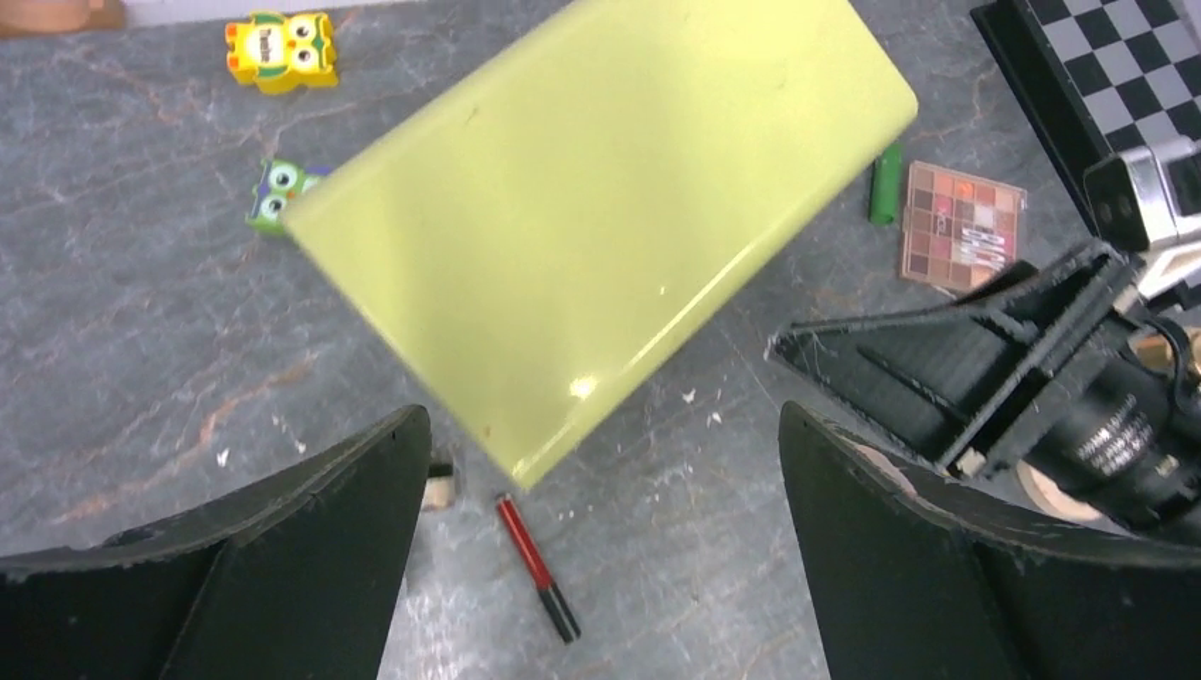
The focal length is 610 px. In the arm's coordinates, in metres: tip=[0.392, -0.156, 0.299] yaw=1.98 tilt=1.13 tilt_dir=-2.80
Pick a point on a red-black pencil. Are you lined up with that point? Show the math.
Red-black pencil: pixel (553, 598)
Going straight down, the gripper lands at: (569, 449)
Error right in the image ≈ 0.002 m
Error up in the image ≈ -0.084 m
Image right, in the arm's axes = (cos(yaw), sin(yaw)) = (cos(1.98), sin(1.98)) = (-0.398, 0.917)
Image up, in the arm's axes = (-sin(yaw), cos(yaw)) = (-0.917, -0.398)
Move = error right × image right + error up × image up = 0.002 × (-0.398, 0.917) + (-0.084) × (-0.917, -0.398) = (0.076, 0.035) m
Goal = tip + move = (0.392, -0.156) + (0.076, 0.035) = (0.468, -0.121) m
Distance to move = √(0.076² + 0.035²) = 0.084 m
Lined up (within 0.02 m)? 0.084 ≥ 0.02, so no
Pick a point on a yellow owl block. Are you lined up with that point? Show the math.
Yellow owl block: pixel (281, 55)
Going straight down, the gripper lands at: (569, 449)
Error right in the image ≈ -0.198 m
Error up in the image ≈ 0.285 m
Image right, in the arm's axes = (cos(yaw), sin(yaw)) = (cos(1.98), sin(1.98)) = (-0.398, 0.917)
Image up, in the arm's axes = (-sin(yaw), cos(yaw)) = (-0.917, -0.398)
Move = error right × image right + error up × image up = -0.198 × (-0.398, 0.917) + 0.285 × (-0.917, -0.398) = (-0.183, -0.295) m
Goal = tip + move = (0.392, -0.156) + (-0.183, -0.295) = (0.209, -0.451) m
Distance to move = √((-0.183)² + (-0.295)²) = 0.347 m
Lined up (within 0.02 m)? 0.347 ≥ 0.02, so no
